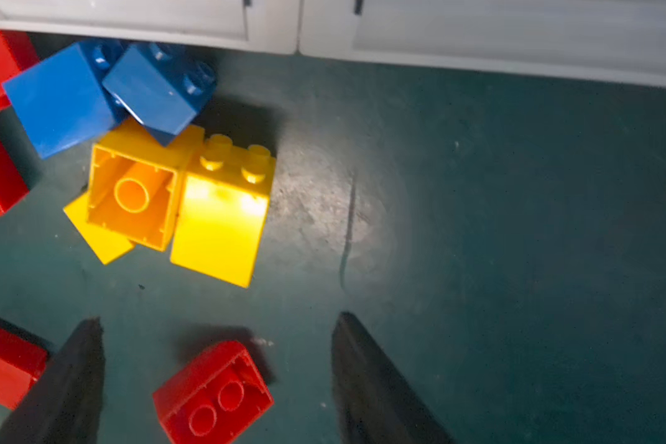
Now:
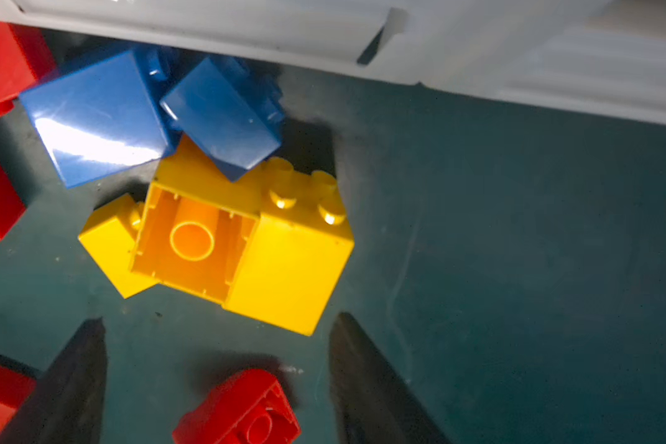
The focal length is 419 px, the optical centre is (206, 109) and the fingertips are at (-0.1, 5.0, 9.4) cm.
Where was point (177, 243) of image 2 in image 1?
[120, 197]
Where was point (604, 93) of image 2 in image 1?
[443, 47]
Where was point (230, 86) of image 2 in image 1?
[150, 65]
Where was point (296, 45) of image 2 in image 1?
[195, 28]
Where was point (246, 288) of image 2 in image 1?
[184, 240]
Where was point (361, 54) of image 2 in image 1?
[243, 30]
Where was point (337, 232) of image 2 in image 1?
[256, 190]
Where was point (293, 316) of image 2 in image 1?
[229, 267]
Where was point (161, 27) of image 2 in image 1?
[97, 21]
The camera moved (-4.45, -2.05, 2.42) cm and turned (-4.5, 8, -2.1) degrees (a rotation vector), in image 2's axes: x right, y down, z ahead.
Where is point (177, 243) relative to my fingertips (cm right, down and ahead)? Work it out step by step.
In image 1: (120, 197)
Lens distortion: small
Corrected for the turn = (120, 197) rotated by (4.5, -8, 2.1) degrees = (56, 162)
Shift in x = 56 − 177 = -121 px
Pixels from centre = 56 − 206 = -150 px
Depth = (focal length × move right − pixels from centre × move ahead) / shift = (419 × (-4.45) − (-150) × 2.42) / (-121) = (-1864.55 − (-363)) / (-121) = -1501.55 / (-121) = 12.4 cm
Right of the camera ≈ -0.9 cm
Down from the camera ≈ 3.7 cm
From the fingertips = (right, down, depth) − fingertips = (-0.9, 3.7, 12.4) − (-0.1, 5.0, 9.4) = (-0.8, -1.3, 3.0) cm
Between the fingers? no
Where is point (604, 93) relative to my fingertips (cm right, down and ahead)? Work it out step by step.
In image 1: (443, 47)
Lens distortion: small
Corrected for the turn = (443, 47) rotated by (4.5, -8, 2.1) degrees = (376, 25)
Shift in x = 376 − 604 = -228 px
Pixels from centre = 376 − 206 = 170 px
Depth = (focal length × move right − pixels from centre × move ahead) / shift = (419 × (-4.45) − 170 × 2.42) / (-228) = (-1864.55 − 411.4) / (-228) = -2275.95 / (-228) = 10.0 cm
Right of the camera = (x − centre x) × depth / focal length = (604 − 206) × 10.0 / 419 = 9.5 cm
Down from the camera = (y − centre y) × depth / focal length = (93 − 109) × 10.0 / 419 = -0.4 cm
From the fingertips = (right, down, depth) − fingertips = (9.5, -0.4, 10.0) − (-0.1, 5.0, 9.4) = (9.6, -5.4, 0.6) cm
Between the fingers? no
